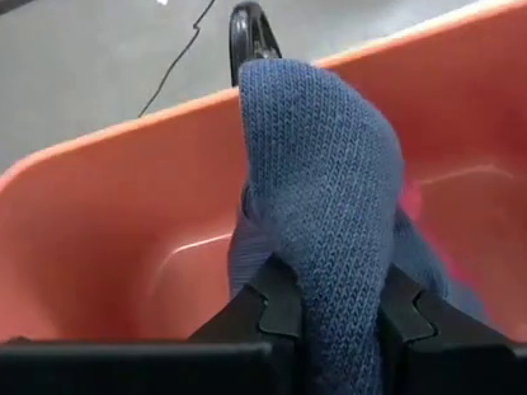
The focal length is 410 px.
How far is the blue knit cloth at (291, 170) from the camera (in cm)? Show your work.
Actual span ≈ 6.1 cm
Edges: (241, 68), (377, 341)
Span in the image = √((377 - 241)² + (341 - 68)²) = 305 px
Distance from the camera = focal length · actual span / span in the image = 410 · 6.1 / 305 = 8.2 cm
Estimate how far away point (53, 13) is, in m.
1.53
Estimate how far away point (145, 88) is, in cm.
133.0
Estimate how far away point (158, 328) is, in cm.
18.0
